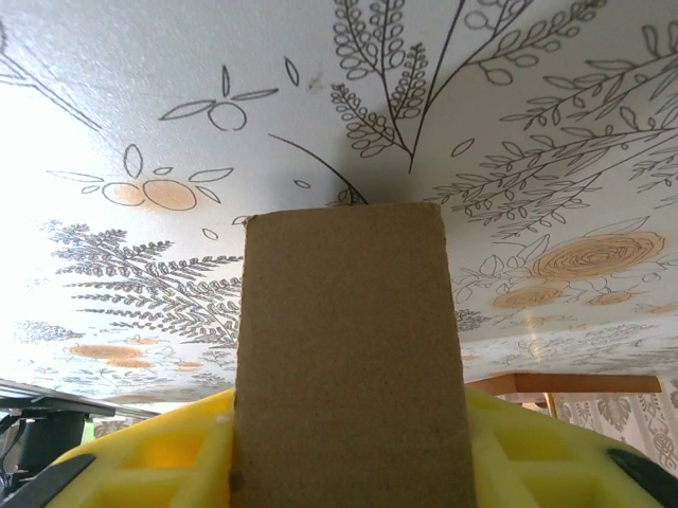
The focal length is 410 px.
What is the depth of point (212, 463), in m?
0.068
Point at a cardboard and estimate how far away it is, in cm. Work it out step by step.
Location: (352, 404)
Edges: (238, 355), (459, 355)
Apparent size = 459 - 238 = 221 px
True size ≈ 4.0 cm
Distance = focal length × true size / apparent size = 410 × 4.0 / 221 = 7.4 cm
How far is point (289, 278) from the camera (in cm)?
7.9
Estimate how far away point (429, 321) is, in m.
0.076
